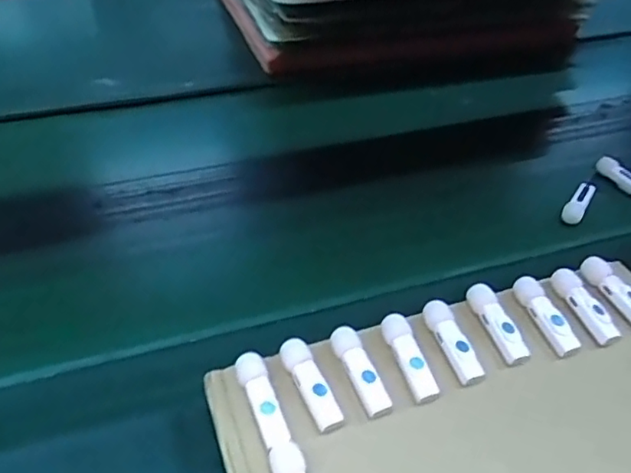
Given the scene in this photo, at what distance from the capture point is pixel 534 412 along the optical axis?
38.8 centimetres

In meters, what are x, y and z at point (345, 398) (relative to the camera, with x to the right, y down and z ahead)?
(0.019, 0.104, 0.385)

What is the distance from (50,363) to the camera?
18.49 inches

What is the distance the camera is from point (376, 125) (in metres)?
0.850

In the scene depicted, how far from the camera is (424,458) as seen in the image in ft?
1.191

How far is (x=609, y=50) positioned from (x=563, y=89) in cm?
14.3

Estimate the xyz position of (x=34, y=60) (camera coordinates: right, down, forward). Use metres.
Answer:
(-0.822, -0.517, 1.752)

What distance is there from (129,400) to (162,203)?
0.239m

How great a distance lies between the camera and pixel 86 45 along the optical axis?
1.686 meters

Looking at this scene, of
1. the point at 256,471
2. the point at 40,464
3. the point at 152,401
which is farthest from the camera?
the point at 152,401

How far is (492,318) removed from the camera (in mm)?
428

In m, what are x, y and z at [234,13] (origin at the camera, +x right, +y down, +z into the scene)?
(-0.128, -0.353, 0.948)

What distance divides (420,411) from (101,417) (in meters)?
0.221

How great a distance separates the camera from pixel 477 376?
397mm

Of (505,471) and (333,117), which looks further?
(333,117)

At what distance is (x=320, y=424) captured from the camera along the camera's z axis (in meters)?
0.372

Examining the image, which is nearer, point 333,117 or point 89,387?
point 89,387

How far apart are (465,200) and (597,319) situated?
242 millimetres

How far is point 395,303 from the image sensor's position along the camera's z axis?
20.52 inches

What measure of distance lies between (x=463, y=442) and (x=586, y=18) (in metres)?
0.731

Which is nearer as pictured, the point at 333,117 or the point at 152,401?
the point at 152,401

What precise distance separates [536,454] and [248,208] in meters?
0.374

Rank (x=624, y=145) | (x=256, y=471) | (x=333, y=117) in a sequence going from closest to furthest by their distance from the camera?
(x=256, y=471), (x=624, y=145), (x=333, y=117)
